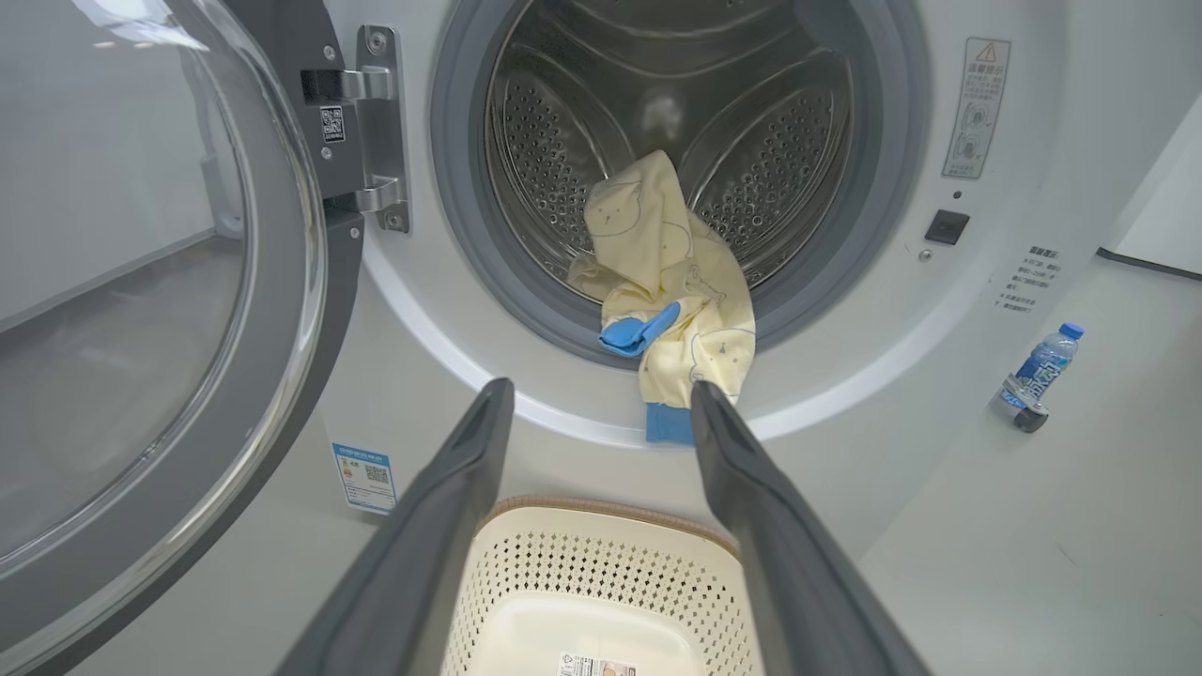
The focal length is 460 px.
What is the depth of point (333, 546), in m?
0.523
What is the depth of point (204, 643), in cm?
42.0
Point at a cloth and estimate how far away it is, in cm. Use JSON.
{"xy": [661, 270], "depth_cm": 45.5}
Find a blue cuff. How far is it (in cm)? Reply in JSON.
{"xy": [627, 336], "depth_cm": 37.0}
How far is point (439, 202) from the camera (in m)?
0.351
